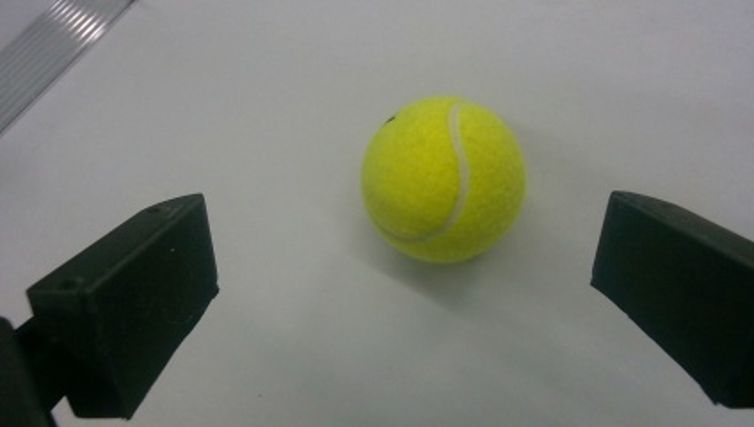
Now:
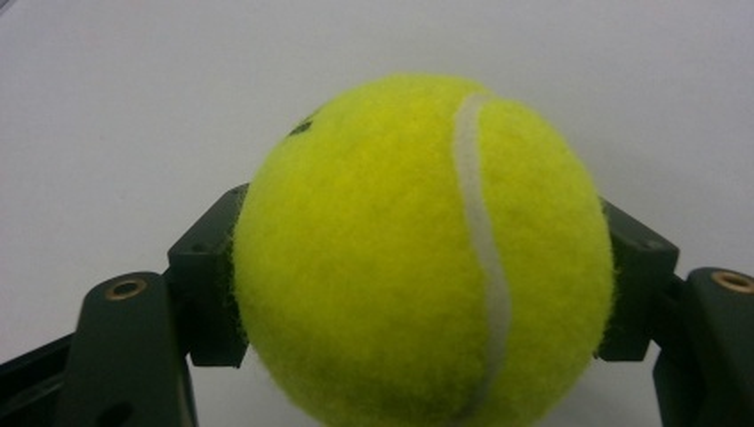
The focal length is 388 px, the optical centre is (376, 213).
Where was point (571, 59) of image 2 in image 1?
[492, 72]
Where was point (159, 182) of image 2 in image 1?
[194, 181]
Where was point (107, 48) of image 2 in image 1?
[151, 90]
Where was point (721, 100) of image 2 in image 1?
[593, 91]
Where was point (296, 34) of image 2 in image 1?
[294, 69]
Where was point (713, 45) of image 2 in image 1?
[587, 56]
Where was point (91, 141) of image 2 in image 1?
[141, 157]
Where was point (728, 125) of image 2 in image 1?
[598, 107]
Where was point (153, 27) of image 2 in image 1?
[186, 72]
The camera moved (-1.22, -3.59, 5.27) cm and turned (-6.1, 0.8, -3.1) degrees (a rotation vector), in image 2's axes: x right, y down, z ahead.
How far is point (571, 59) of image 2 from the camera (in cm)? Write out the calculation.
Same point in image 1: (492, 72)
Lens distortion: small
With the camera's turn undone = (492, 72) rotated by (6.1, -0.8, 3.1) degrees = (500, 31)
Disparity in x = 500 − 571 = -71 px
Pixels from centre = 500 − 376 = 124 px
Depth = (focal length × move right − pixels from centre × move ahead) / disparity = (388 × (-1.22) − 124 × 5.27) / (-71) = (-473.36 − 653.48) / (-71) = -1126.84 / (-71) = 15.9 cm
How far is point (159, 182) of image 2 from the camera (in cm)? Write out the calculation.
Same point in image 1: (194, 181)
Lens distortion: small
With the camera's turn undone = (194, 181) rotated by (6.1, -0.8, 3.1) degrees = (188, 128)
Disparity in y = 128 − 182 = -54 px
Pixels from centre = 128 − 213 = -85 px
Depth = (focal length × move down − pixels from centre × move ahead) / disparity = (388 × (-3.59) − (-85) × 5.27) / (-54) = (-1392.92 − (-447.95)) / (-54) = -944.97 / (-54) = 17.5 cm
